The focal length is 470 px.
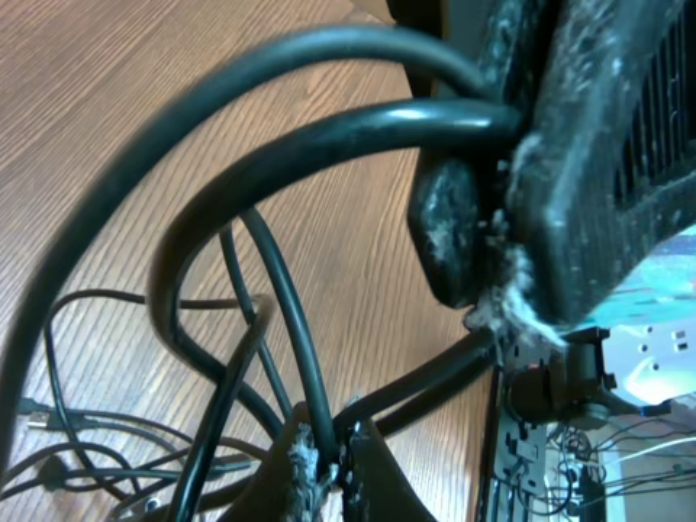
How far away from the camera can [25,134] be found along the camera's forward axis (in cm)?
46.9

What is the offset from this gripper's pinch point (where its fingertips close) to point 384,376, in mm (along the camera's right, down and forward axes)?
(44, 96, 436)

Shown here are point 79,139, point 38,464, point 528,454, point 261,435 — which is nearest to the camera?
point 38,464

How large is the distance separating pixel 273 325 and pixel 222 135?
0.25m

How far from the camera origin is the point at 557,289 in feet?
0.15

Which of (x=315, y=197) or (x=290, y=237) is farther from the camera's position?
(x=315, y=197)

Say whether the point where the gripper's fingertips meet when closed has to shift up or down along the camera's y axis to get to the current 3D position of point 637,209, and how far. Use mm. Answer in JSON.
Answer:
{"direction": "up", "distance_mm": 40}

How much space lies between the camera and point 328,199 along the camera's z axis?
602 mm

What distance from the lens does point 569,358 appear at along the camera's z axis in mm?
465

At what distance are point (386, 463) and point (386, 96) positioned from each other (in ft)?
2.41

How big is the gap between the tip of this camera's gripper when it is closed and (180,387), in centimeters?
38.0

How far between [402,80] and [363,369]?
49.1 cm

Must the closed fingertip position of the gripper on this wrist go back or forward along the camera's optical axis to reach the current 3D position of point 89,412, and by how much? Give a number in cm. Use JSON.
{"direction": "forward", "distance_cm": 29.8}

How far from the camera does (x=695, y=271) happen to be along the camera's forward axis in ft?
3.60

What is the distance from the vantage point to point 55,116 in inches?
19.30

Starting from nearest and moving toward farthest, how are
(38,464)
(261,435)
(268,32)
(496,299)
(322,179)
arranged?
(496,299)
(38,464)
(261,435)
(322,179)
(268,32)

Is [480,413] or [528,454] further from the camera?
[480,413]

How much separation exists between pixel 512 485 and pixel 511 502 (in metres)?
0.02

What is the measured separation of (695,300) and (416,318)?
0.95m

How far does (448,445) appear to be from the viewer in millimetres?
529

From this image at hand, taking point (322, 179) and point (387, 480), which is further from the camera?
point (322, 179)

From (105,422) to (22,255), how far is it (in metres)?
0.17

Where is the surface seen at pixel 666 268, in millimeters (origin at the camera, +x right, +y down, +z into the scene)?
(759, 19, 1129)

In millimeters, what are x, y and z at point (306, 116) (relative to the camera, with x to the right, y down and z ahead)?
(-57, -199, 648)

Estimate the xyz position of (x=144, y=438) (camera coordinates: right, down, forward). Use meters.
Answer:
(-0.177, 0.154, 0.403)

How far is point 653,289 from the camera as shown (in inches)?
46.76

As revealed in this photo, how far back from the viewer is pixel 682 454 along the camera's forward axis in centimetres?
132.1
